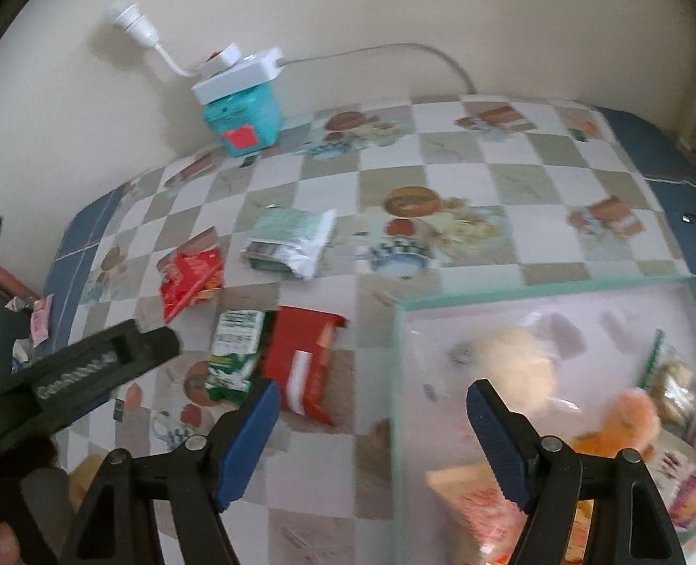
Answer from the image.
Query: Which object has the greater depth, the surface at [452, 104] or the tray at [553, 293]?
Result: The surface at [452, 104]
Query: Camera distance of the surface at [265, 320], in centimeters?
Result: 21.7 centimeters
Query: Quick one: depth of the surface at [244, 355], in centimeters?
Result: 20.5 centimeters
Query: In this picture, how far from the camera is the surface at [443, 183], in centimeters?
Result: 27.0 centimeters
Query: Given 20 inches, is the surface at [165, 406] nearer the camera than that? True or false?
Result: True
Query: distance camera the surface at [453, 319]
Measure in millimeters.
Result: 200 millimeters
